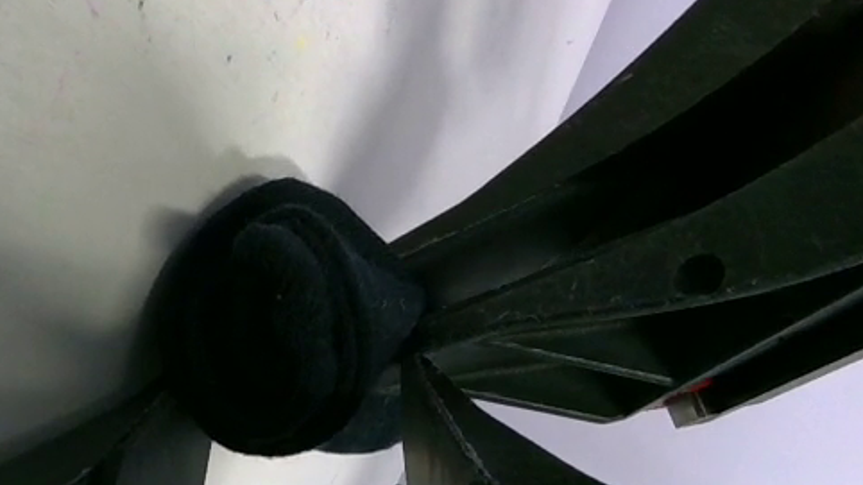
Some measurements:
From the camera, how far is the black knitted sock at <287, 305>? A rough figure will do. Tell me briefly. Measured from the camera, the black knitted sock at <287, 305> is 5 in away.
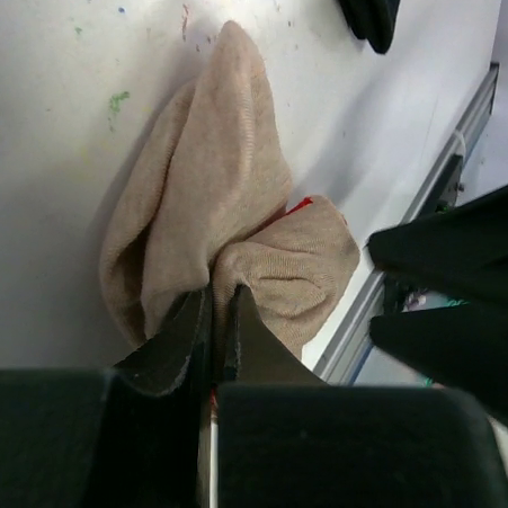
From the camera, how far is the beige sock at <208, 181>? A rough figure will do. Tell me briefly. Measured from the camera, the beige sock at <208, 181> is 5 in away.
